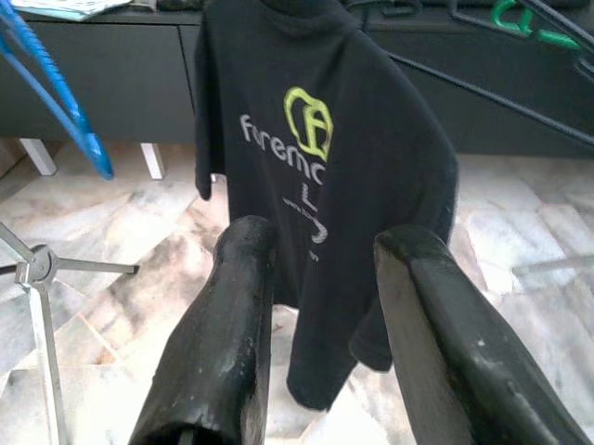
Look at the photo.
- depth order the surface at 73,410 vs the T-shirt @ 306,158 - farther: the surface at 73,410
- depth to the surface at 103,301: 38.2 in
- the surface at 103,301 to the surface at 391,235 straight line: 41.1 in
- the surface at 504,237 vs the surface at 272,161 farther: the surface at 504,237
- the surface at 36,362 camera depth: 33.9 in
